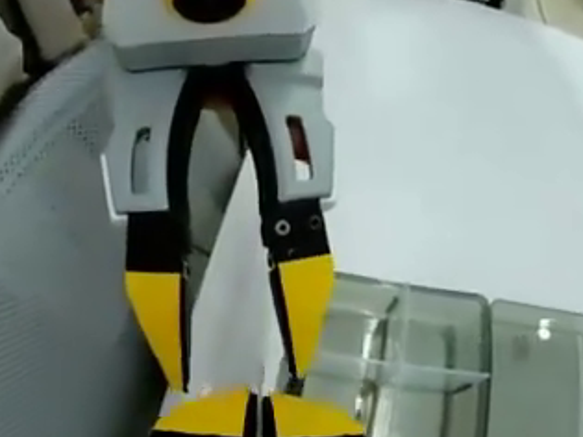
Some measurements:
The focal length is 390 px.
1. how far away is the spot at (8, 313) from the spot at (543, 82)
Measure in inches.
~26.0in.
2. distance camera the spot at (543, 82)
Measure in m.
~0.463m.
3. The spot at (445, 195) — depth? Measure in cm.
~33.7cm.
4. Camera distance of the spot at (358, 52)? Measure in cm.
~47.3cm.
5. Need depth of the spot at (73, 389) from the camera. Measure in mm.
~224mm.
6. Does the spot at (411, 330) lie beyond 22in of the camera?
No.
